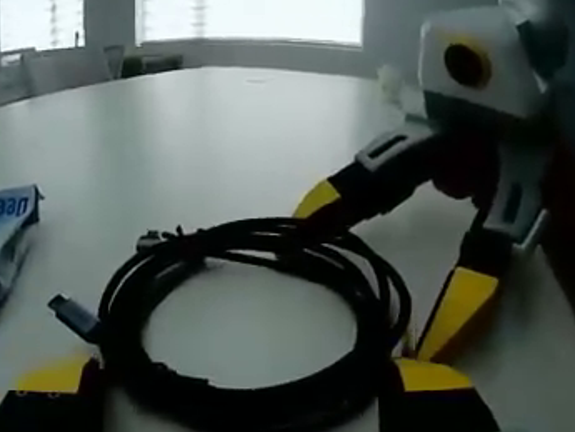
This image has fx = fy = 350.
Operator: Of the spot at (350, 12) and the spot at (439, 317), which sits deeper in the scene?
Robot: spot at (350, 12)
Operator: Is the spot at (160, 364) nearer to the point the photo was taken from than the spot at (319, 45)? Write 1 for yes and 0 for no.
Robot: 1
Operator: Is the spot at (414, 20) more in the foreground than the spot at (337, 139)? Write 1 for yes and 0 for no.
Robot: 0
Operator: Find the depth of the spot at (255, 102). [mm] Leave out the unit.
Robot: 660
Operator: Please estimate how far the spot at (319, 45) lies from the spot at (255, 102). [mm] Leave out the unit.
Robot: 1557
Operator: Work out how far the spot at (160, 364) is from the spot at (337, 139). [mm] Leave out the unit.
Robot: 382
